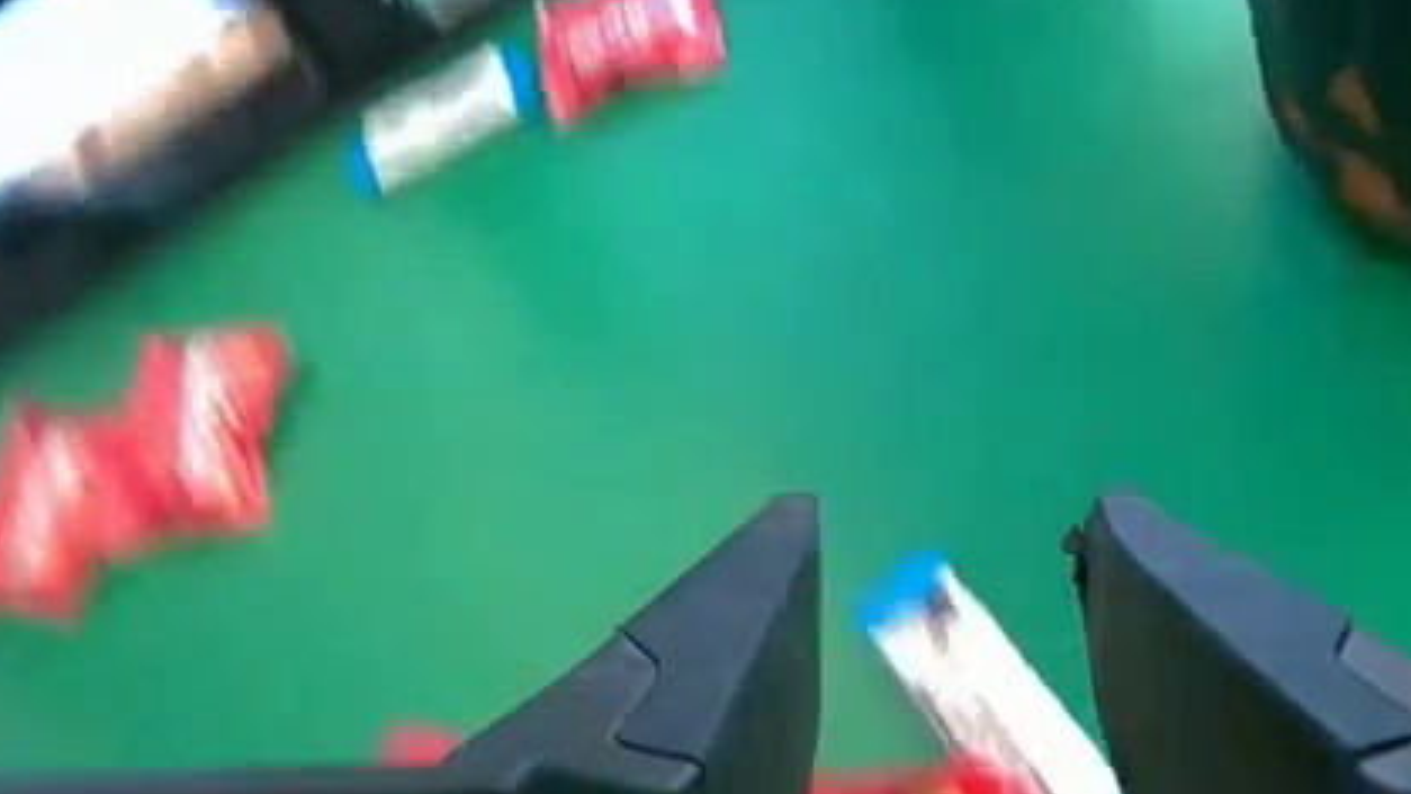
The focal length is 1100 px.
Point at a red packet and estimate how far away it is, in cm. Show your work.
Position in the image: (632, 32)
Edges: (543, 65), (717, 11)
Size in pixels = √((717 - 543)² + (65 - 11)²) = 182 px
Physical size ≈ 8.3 cm
Depth = focal length · physical size / size in pixels = 1100 · 8.3 / 182 = 50.2 cm
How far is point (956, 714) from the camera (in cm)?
28.5
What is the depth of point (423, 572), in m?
0.37
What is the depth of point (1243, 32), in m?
0.39
